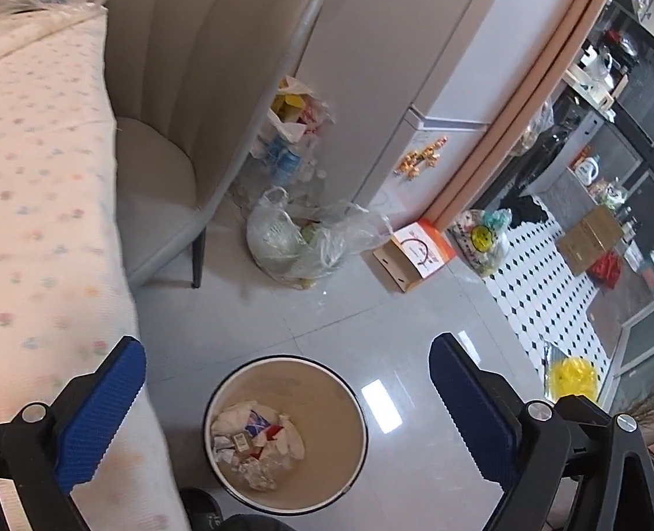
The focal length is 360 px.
> Guess how far the point at (484,217) is from the lens. Answer in mm. Use a full sentence.
The scene depth at the point at (484,217) is 1530 millimeters.
> what depth is the point at (2,347) at
Answer in mm. Use a full sentence.
Along the camera's viewing axis, the point at (2,347) is 114 millimeters out.
> The point at (351,142) vs the point at (147,133): is the first one nearer the camera? True or false?
False
> Say whether the point at (316,165) is located less than 600 millimeters from the camera that shot this. True or false?
False
> how far the point at (484,217) from the point at (396,387)
Answer in mm. Use a full sentence.
The point at (484,217) and the point at (396,387) are 910 millimeters apart.
> Can you tell how far the point at (396,387) is from the camera? Answer in mm. Use a full sentence.
The point at (396,387) lies at roughly 1061 millimeters from the camera.
> Tell me the distance from the viewpoint to the point at (353,163). Answer in mm. Use a full sentence.
From the look of it, the point at (353,163) is 1062 millimeters from the camera.
> Can you estimate how far the point at (316,165) is from the point at (147,133)? Answer in mm. Use a full sentence.
Between the point at (147,133) and the point at (316,165), the distance is 610 millimeters.
